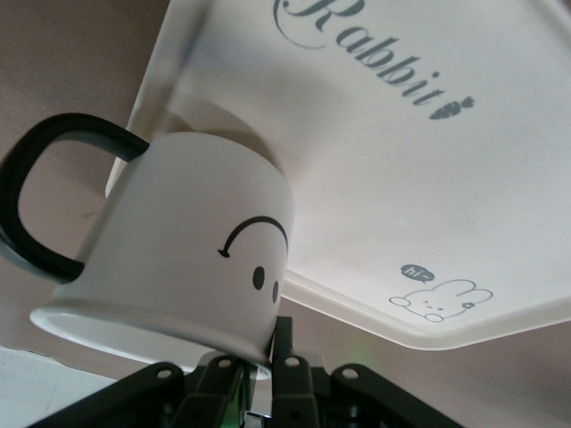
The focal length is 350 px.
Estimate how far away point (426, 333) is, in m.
0.316
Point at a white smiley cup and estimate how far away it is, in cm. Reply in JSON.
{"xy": [173, 278], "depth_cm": 10.4}
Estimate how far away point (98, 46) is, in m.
0.144
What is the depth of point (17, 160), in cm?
10.1
